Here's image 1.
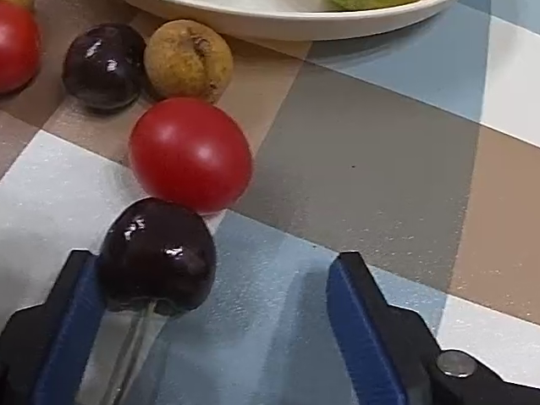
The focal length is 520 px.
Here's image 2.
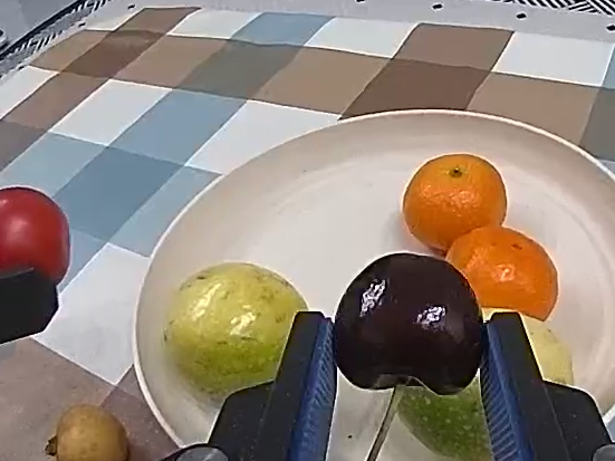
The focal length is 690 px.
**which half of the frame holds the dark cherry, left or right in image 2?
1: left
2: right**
2

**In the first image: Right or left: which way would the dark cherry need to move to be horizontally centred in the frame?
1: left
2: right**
2

